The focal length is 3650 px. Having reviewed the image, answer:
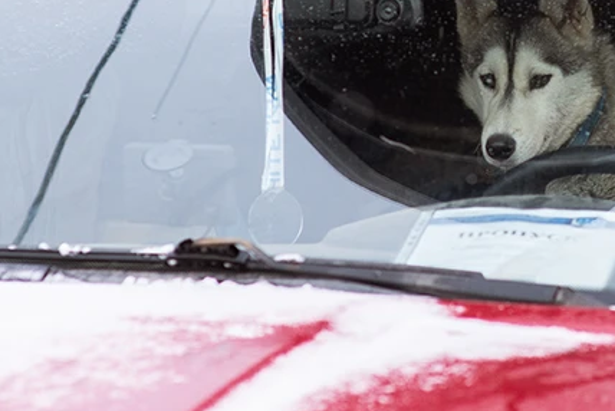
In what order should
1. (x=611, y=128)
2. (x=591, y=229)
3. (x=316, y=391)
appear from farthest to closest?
1. (x=611, y=128)
2. (x=591, y=229)
3. (x=316, y=391)

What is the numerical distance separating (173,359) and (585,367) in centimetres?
40

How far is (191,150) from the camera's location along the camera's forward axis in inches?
190

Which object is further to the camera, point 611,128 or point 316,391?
point 611,128

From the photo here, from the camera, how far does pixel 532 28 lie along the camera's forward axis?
520 cm

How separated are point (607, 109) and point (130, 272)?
3.98 ft

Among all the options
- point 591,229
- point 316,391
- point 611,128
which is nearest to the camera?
point 316,391

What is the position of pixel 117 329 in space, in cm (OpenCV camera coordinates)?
(-19, 13, 374)

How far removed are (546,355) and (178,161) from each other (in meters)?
1.32

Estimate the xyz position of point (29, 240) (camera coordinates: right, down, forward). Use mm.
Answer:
(-340, 43, 4479)

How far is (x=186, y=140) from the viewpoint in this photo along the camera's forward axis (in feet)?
15.9

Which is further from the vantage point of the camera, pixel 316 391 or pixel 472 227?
pixel 472 227

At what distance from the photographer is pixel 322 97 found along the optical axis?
495 centimetres

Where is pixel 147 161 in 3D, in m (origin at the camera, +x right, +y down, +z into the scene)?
(-0.21, -0.06, 4.79)

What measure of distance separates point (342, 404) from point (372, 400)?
0.11 ft

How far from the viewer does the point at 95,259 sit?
4211 millimetres

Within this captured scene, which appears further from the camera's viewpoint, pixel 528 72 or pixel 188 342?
pixel 528 72

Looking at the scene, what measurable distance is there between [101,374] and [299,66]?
157 centimetres

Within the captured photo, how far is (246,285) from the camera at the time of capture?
13.2 feet

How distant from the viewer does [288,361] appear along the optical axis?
3.54m

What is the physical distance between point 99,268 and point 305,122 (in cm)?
75

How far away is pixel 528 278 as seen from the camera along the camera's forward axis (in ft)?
13.5

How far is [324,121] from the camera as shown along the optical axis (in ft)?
16.0
